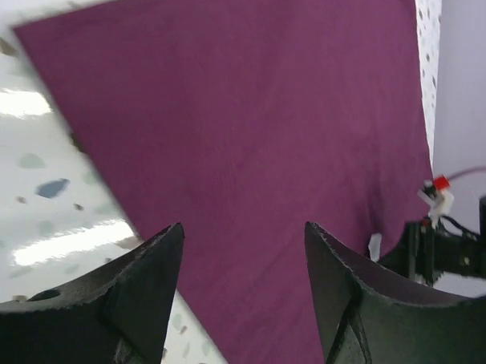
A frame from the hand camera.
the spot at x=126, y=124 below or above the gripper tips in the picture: Above
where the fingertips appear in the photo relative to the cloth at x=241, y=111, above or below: Below
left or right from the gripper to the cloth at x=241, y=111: Left
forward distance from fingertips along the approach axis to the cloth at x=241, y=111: 18.0 centimeters
